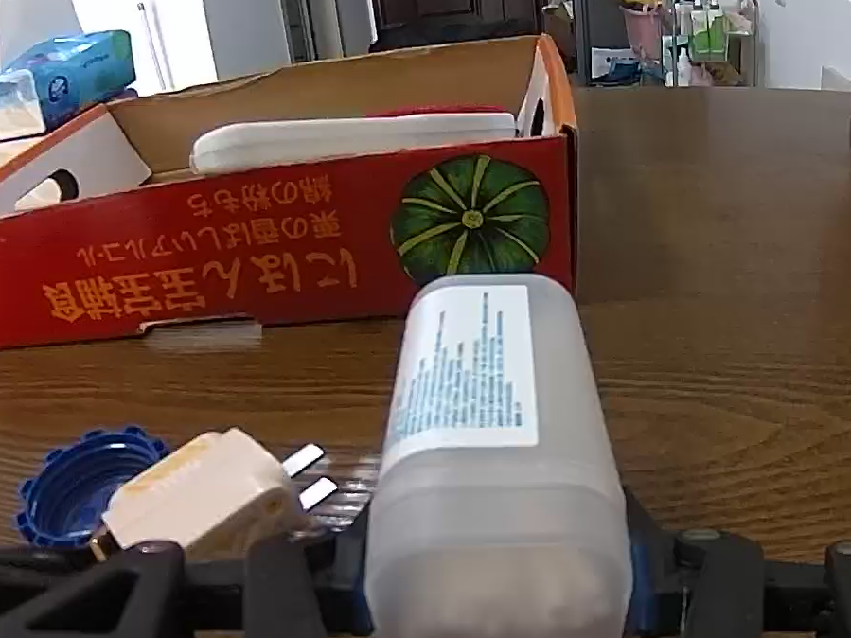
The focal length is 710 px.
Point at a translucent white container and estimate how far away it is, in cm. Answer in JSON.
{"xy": [500, 576], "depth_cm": 9.2}
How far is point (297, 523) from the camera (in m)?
0.153
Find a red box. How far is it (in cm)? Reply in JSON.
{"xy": [290, 243], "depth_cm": 26.1}
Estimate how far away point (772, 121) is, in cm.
47.5
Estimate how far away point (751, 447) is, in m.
0.204
